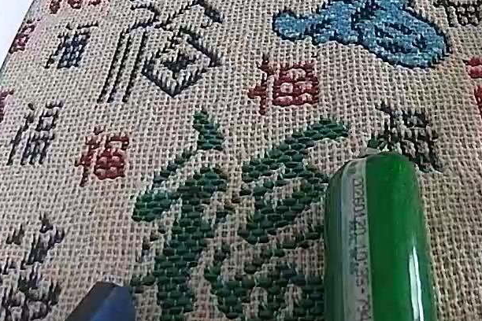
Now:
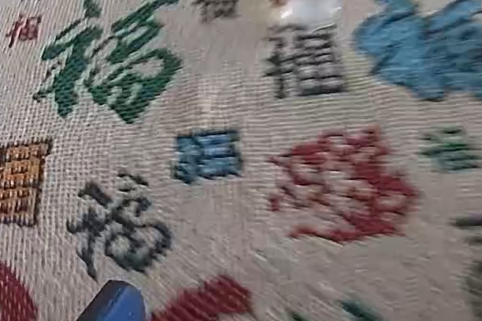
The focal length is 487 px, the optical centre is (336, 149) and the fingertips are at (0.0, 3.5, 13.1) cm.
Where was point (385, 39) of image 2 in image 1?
out of view
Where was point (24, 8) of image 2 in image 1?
[102, 117]
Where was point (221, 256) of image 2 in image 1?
out of view
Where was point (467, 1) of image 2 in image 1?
out of view
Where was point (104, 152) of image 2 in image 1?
out of view
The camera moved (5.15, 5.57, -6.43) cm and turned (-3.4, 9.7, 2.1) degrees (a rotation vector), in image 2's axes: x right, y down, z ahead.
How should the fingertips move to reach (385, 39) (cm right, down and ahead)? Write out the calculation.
In image 1: out of view, so can't triangulate
Estimated depth ~ 21.2 cm
Right of the camera = (x - centre x) * depth / focal length = (385 - 336) * 21.2 / 487 = 2.1 cm
Down from the camera = (y - centre y) * depth / focal length = (39 - 149) * 21.2 / 487 = -4.8 cm
From the fingertips = (right, down, depth) - fingertips = (2.1, -4.8, 21.2) - (0.0, 3.5, 13.1) = (2.1, -8.3, 8.1) cm
Is that point where the fingertips would close? no
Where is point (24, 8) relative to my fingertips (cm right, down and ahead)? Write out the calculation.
In image 1: (102, 117)
Lens distortion: too large to triangulate
Estimated depth ~ 20.2 cm
Right of the camera ~ -15.8 cm
Down from the camera ~ -7.2 cm
From the fingertips = (right, down, depth) - fingertips = (-15.8, -7.2, 20.2) - (0.0, 3.5, 13.1) = (-15.8, -10.7, 7.1) cm
Is that point where the fingertips would close? no
